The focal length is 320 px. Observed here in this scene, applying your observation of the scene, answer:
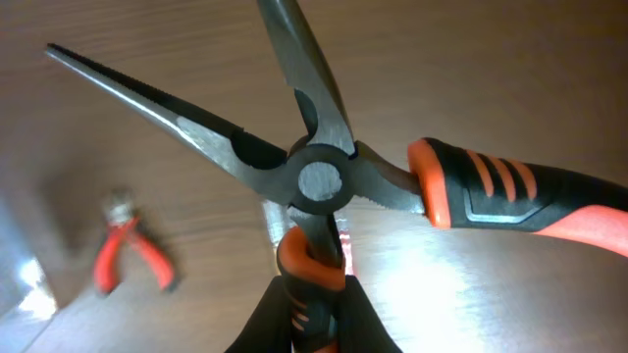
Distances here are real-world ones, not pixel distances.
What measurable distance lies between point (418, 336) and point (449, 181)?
338 millimetres

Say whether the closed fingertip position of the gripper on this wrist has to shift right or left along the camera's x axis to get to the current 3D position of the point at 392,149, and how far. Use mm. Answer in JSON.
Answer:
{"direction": "right", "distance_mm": 72}

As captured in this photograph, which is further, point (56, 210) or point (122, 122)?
point (56, 210)

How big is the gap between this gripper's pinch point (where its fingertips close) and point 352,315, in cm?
2.9

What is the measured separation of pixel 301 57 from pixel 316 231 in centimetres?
3.8

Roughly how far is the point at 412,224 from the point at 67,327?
14.57 inches

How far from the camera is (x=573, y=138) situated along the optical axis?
281 mm

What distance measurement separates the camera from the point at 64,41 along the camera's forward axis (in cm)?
25.2

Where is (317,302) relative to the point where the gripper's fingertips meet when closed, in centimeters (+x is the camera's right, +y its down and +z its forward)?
(0.2, -0.4, -1.9)

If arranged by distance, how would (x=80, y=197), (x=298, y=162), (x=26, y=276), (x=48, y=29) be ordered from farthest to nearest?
(x=26, y=276)
(x=80, y=197)
(x=48, y=29)
(x=298, y=162)

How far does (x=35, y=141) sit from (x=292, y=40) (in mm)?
316

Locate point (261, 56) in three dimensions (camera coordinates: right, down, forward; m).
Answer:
(-0.040, -0.096, 0.258)

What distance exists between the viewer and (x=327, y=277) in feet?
0.25

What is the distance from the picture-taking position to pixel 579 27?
0.840 ft

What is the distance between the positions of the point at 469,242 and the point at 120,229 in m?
0.34

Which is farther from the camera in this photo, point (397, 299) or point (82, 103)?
point (397, 299)

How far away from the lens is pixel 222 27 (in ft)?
0.82

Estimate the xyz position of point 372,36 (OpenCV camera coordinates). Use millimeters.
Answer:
(49, -112, 255)

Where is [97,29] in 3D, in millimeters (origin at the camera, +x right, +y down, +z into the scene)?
(-169, -116, 250)

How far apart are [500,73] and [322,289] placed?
0.27 meters

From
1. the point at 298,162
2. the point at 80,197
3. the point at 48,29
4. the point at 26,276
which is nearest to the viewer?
the point at 298,162

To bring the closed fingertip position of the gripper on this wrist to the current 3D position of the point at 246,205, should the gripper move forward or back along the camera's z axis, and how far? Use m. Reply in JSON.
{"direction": "forward", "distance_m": 0.199}

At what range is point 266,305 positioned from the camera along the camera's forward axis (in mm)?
73

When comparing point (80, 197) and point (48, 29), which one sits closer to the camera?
point (48, 29)

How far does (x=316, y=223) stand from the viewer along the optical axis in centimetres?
7.3

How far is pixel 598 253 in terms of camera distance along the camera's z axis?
31.6 centimetres

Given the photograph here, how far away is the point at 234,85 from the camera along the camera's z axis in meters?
0.26
